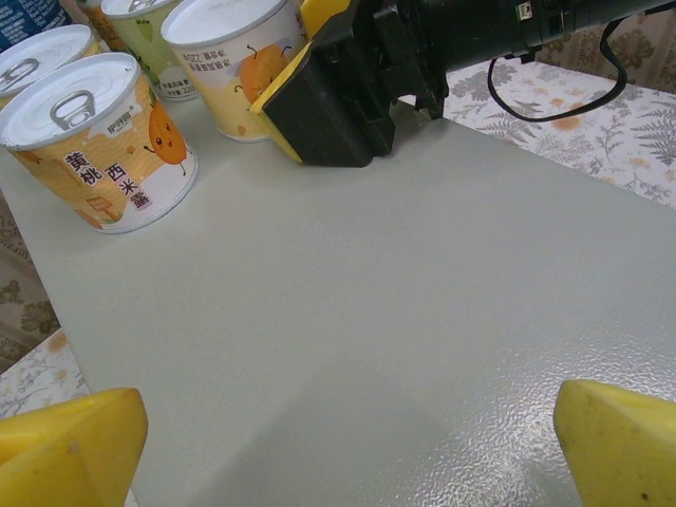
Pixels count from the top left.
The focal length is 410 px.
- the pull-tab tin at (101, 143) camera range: 187 mm
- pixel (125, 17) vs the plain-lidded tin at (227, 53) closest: the plain-lidded tin at (227, 53)
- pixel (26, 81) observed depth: 224 mm
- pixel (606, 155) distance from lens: 613 mm
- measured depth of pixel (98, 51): 245 mm
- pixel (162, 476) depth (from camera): 140 mm
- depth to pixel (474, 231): 169 mm
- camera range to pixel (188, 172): 231 mm
